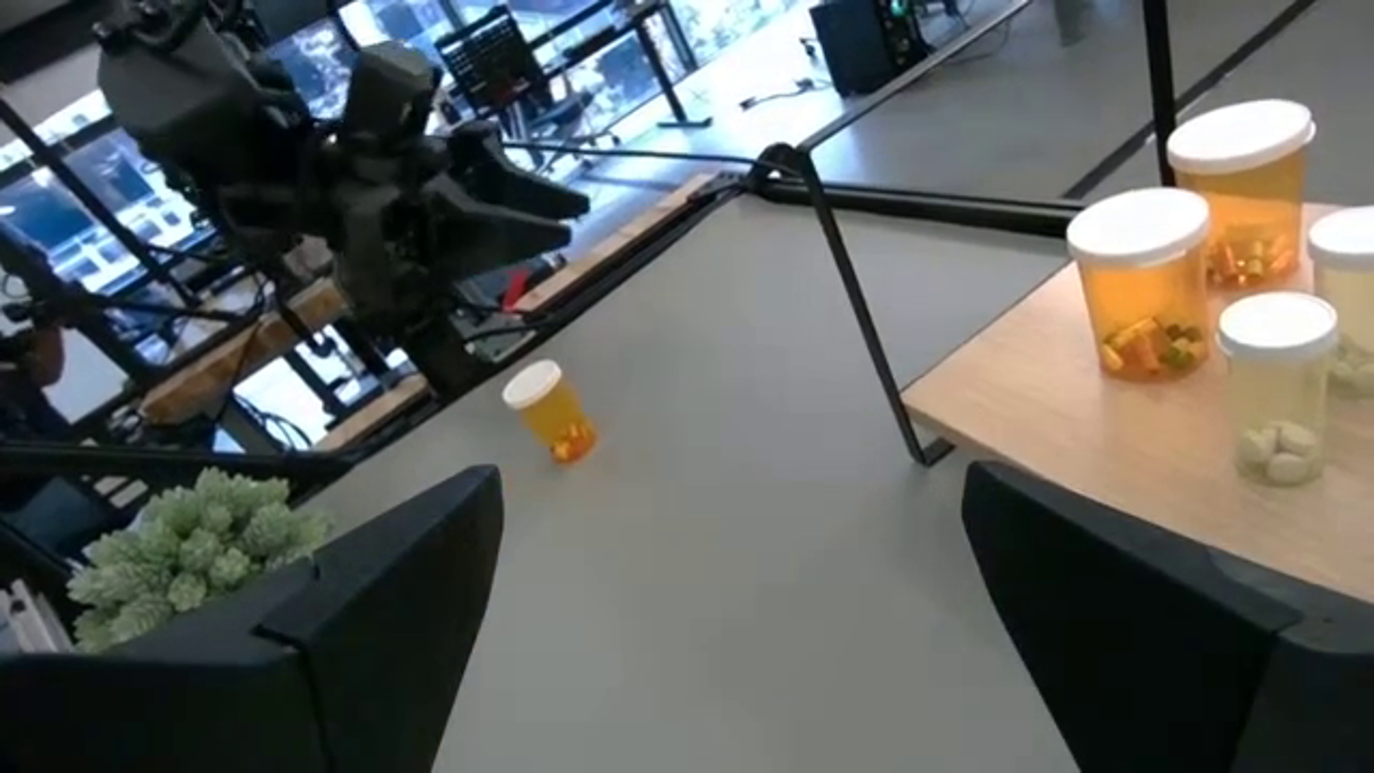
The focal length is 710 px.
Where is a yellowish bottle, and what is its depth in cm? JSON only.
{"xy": [1138, 235], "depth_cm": 25.5}
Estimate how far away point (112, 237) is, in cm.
286.2
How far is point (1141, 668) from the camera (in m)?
0.075
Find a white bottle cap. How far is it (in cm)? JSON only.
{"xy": [1276, 325], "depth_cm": 20.2}
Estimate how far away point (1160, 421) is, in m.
0.271
